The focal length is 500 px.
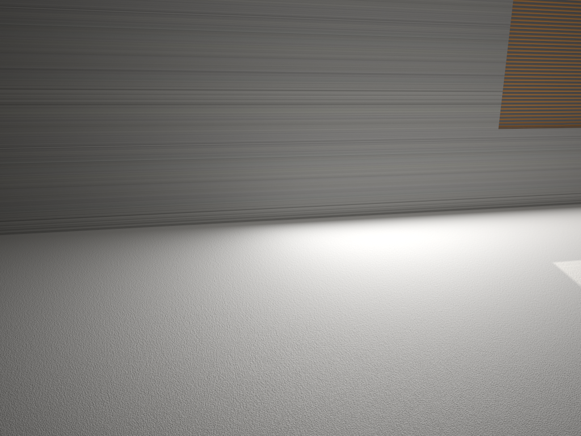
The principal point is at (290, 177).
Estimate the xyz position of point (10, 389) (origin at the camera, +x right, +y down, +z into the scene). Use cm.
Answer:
(-102, 77, 182)

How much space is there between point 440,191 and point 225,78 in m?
1.92

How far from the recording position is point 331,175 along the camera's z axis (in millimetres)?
3779

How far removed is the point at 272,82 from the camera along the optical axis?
139 inches

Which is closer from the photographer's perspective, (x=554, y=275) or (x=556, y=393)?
(x=556, y=393)

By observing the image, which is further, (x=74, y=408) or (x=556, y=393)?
(x=556, y=393)

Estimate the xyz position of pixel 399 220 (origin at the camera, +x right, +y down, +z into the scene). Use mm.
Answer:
(831, 325, 3815)

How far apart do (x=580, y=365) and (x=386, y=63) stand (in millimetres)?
2338

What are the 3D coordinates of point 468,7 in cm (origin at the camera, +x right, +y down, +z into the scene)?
(132, -126, 372)

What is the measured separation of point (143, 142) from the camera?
11.2ft

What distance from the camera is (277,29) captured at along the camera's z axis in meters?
3.44

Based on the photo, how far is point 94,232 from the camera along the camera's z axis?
3435 millimetres

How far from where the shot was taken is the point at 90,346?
210 cm

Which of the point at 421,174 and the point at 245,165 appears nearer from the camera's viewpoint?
the point at 245,165

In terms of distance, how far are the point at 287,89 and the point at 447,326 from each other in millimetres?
1953

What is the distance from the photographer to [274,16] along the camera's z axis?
342 cm

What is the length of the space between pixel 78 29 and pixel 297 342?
2367 mm

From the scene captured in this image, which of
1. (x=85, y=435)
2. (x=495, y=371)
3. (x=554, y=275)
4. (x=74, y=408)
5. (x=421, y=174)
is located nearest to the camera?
(x=85, y=435)

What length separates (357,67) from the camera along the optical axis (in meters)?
3.63

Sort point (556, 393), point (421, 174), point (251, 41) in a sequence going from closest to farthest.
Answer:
point (556, 393), point (251, 41), point (421, 174)

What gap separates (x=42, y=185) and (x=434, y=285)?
2.57 m

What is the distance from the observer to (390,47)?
3652 mm

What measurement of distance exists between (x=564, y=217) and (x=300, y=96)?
231 cm
